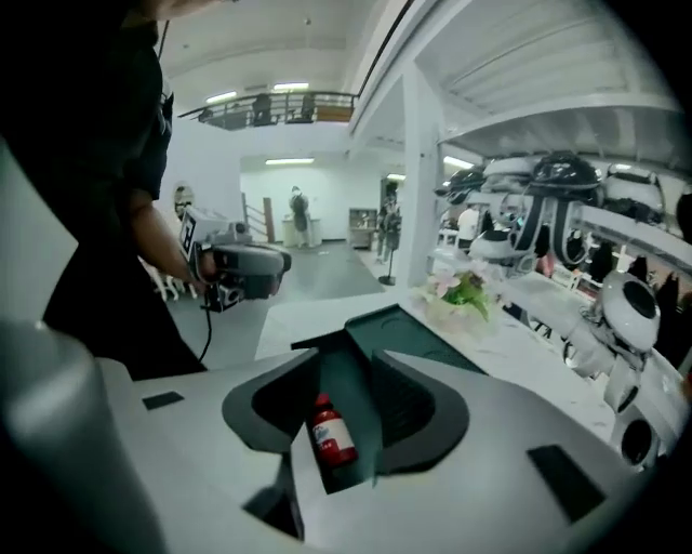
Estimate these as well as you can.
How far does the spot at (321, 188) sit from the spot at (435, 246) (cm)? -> 381.6
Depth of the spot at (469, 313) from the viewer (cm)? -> 31.8
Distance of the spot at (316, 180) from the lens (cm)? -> 402.7
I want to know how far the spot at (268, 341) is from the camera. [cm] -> 34.2
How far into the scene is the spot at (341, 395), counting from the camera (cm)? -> 22.9
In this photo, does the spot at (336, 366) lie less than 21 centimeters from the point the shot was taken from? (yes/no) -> No
